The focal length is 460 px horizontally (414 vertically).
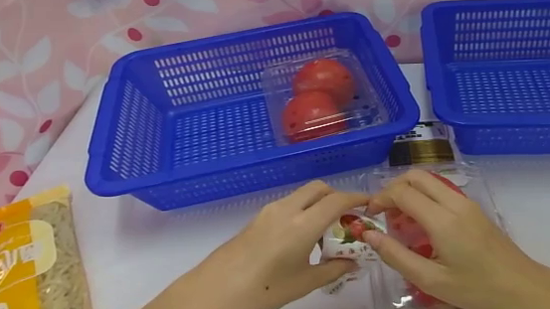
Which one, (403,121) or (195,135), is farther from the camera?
(195,135)

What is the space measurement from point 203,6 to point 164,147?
236 millimetres

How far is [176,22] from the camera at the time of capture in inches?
28.20

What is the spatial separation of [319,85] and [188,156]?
202 mm

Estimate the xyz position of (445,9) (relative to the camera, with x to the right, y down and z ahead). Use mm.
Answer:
(233, -219, 595)

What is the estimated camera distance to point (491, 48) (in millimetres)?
630

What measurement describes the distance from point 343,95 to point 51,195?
1.234ft

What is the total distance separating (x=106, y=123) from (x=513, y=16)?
0.540 m

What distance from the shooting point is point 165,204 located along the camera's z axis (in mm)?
553

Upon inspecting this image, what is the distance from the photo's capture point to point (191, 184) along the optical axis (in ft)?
1.677

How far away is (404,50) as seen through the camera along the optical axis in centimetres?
68.4

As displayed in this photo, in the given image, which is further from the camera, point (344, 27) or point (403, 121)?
point (344, 27)

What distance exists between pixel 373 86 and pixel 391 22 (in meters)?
0.172

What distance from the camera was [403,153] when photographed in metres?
0.543

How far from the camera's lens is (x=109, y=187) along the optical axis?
48.4 centimetres

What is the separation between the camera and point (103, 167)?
0.510m

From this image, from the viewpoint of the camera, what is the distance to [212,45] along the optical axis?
2.118 feet

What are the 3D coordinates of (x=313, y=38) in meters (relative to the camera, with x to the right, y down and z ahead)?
(0.055, -0.183, 0.646)

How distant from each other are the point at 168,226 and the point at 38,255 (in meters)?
0.128

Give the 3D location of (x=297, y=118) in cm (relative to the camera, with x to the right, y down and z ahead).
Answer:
(2.6, -4.5, 52.5)
